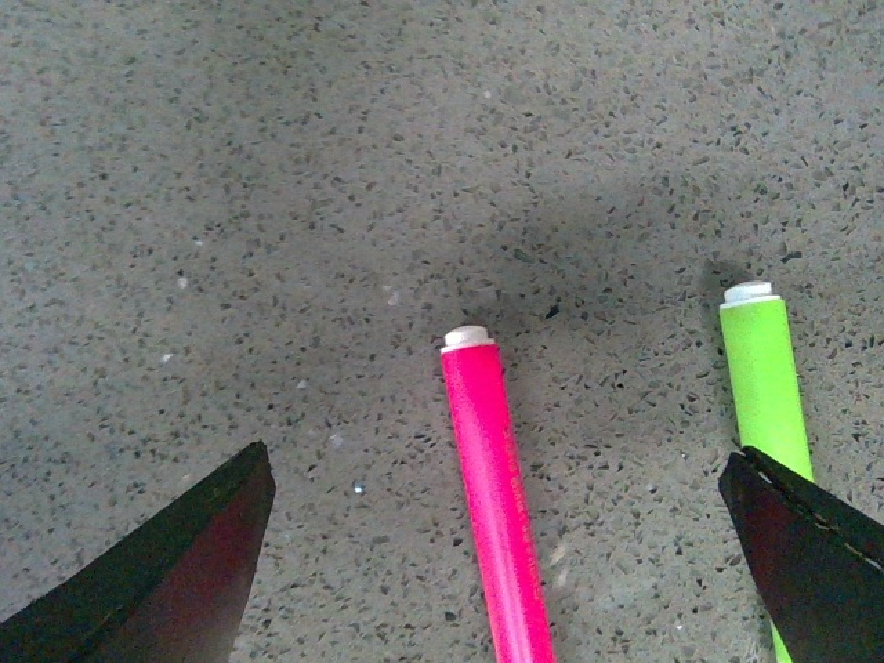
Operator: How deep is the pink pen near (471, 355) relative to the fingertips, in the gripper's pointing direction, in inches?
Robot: 2.1 in
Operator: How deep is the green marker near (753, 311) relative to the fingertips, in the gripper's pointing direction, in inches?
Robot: 2.0 in
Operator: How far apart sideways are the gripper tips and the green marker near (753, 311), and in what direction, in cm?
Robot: Right 7.3 cm
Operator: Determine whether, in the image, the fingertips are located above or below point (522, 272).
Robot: Below
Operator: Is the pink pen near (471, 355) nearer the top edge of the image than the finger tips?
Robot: Yes
